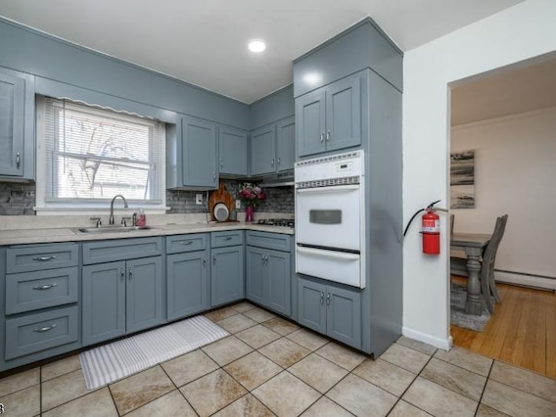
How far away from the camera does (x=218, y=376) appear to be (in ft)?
5.85

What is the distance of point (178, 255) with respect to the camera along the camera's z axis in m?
2.51

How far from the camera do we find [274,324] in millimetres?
2596

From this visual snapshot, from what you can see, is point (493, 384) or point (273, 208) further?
point (273, 208)

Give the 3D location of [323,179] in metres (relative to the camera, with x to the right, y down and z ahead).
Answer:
(0.38, -0.25, 2.24)

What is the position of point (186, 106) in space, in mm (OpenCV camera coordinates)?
(-1052, -1167, 2918)

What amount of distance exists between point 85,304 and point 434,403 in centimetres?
248

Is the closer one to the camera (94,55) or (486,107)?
(94,55)

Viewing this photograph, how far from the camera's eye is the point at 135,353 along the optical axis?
6.55 ft

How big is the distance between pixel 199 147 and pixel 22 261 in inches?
75.5

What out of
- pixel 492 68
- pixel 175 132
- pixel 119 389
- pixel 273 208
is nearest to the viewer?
pixel 119 389

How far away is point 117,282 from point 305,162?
192cm

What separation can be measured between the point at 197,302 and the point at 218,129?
2.04m

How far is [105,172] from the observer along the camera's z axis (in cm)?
263

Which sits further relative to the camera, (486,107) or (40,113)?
(486,107)

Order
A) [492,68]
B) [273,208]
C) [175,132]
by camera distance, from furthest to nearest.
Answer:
[273,208] > [175,132] > [492,68]

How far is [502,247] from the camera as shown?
4.20m

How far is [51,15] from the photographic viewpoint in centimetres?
183

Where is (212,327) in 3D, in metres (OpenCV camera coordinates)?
(-0.63, 1.14, 2.47)

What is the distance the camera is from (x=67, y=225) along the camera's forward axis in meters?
2.30

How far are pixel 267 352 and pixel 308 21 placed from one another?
2608 millimetres

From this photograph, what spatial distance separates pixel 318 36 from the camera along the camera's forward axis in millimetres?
2186

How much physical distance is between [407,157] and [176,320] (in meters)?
2.69
